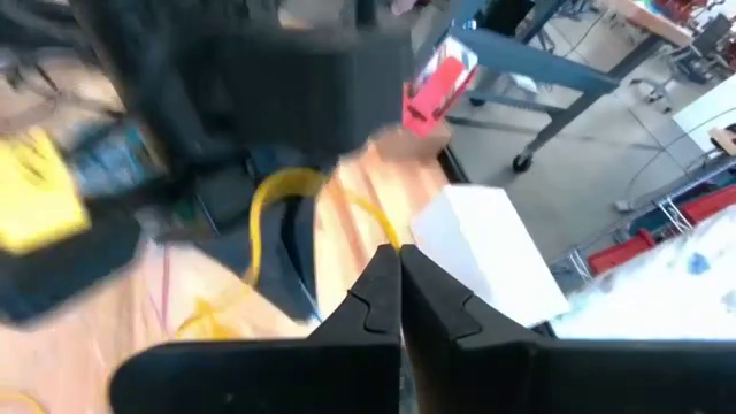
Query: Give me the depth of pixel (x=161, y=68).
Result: 0.12 m
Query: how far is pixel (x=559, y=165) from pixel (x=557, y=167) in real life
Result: 0.06 m
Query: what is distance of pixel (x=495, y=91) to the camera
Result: 1.76 m
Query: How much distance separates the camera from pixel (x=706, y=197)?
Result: 1.11 m
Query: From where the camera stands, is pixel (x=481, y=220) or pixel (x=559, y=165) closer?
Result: pixel (x=481, y=220)
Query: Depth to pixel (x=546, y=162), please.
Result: 2.46 m
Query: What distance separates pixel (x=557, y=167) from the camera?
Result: 2.49 m
